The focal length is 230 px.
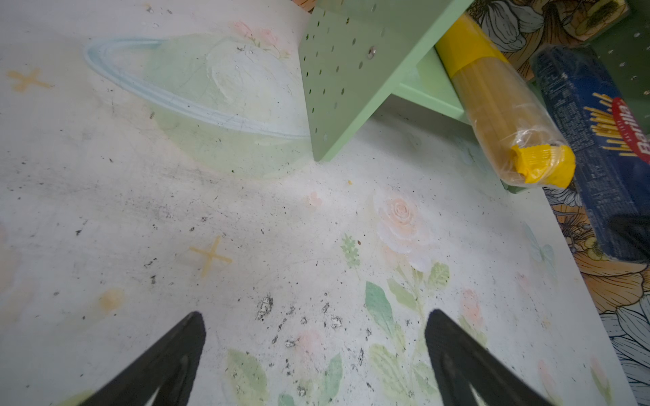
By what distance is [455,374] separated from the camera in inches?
3.24

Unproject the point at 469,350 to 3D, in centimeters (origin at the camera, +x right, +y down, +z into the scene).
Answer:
(4.9, 4.6, 7.3)

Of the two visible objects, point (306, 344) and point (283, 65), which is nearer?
point (306, 344)

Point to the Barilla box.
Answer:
(591, 140)

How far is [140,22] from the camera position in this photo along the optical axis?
0.790ft

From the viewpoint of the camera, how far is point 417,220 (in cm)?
32.7

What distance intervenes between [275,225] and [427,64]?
215 mm

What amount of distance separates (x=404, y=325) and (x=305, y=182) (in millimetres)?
182

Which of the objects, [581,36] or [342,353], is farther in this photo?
[581,36]

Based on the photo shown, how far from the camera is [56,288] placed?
0.139 metres

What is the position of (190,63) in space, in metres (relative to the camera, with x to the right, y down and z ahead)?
(-0.139, -0.135, 0.250)

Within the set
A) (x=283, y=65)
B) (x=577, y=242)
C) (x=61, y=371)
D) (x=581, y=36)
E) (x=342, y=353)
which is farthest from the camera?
(x=577, y=242)

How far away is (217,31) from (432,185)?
376 millimetres

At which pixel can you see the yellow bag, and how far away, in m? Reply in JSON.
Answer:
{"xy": [499, 116], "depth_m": 0.202}

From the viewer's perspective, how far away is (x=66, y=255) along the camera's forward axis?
14.6 centimetres

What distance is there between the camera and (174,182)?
0.639 feet

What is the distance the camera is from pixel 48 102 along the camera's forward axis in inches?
6.87

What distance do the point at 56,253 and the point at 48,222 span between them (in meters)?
0.021

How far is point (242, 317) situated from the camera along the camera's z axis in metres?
0.179
